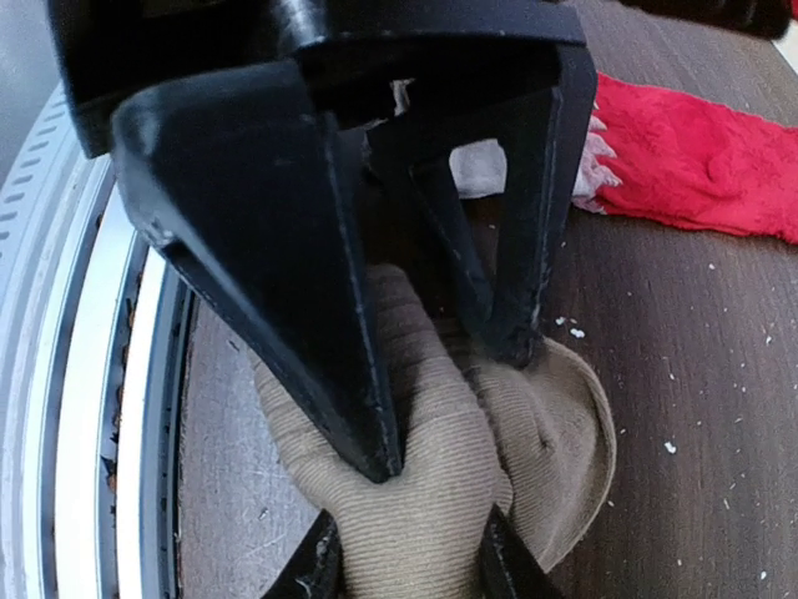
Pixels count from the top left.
Input: Compared with the light tan-brown ribbed fabric sock at (412, 529), does the red sock at (700, 165) need the focus ring turned more toward minimum focus?
Output: no
Input: Using top-left origin pixel coordinates, which of the light tan-brown ribbed fabric sock at (412, 529) or the red sock at (700, 165) has the maximum vertical coordinate?
Output: the light tan-brown ribbed fabric sock
Input: If a zoomed-in crop is centered on the light tan-brown ribbed fabric sock at (412, 529) and I want it on the red sock at (700, 165) instead, which way do I slide the crop, left or right?
Output: right
Input: Were the two exactly the same model, which would appear bigger in this gripper's view, the light tan-brown ribbed fabric sock at (412, 529) or the red sock at (700, 165)?
Output: the light tan-brown ribbed fabric sock
